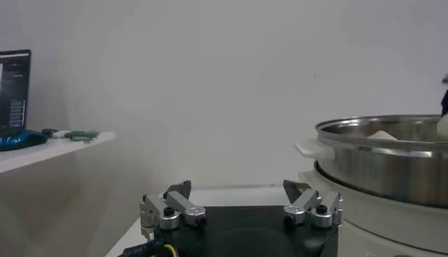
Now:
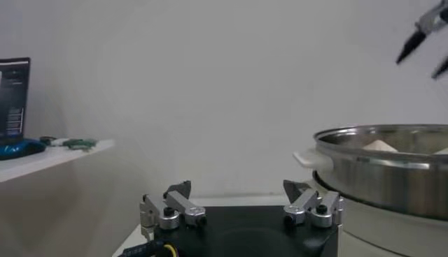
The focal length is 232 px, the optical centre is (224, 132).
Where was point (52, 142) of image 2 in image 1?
[54, 134]
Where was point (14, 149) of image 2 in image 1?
[16, 141]
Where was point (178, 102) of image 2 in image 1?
[179, 94]
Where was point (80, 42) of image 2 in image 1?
[80, 33]
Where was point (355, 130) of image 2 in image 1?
[357, 121]
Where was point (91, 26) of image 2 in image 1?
[91, 18]
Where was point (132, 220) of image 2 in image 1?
[132, 213]
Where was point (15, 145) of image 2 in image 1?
[17, 137]
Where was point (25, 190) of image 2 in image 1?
[29, 182]
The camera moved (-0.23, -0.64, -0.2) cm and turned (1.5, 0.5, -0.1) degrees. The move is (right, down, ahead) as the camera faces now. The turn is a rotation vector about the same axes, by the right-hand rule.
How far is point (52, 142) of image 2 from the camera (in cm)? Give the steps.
Same point in image 1: (54, 134)
Lens distortion: small
Without the rotation = (54, 134) rotated by (-1.5, -0.5, 0.1) degrees = (51, 140)
Shift in y = 140 - 142 = -2 px, too small to triangulate
Depth by eye ~ 57.0 cm
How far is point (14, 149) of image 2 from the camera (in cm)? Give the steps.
Same point in image 1: (16, 141)
Lens distortion: small
Without the rotation = (16, 141) rotated by (-1.5, -0.5, 0.1) degrees = (12, 147)
Shift in x = 12 - 14 = -2 px, too small to triangulate
Depth by eye ~ 42.8 cm
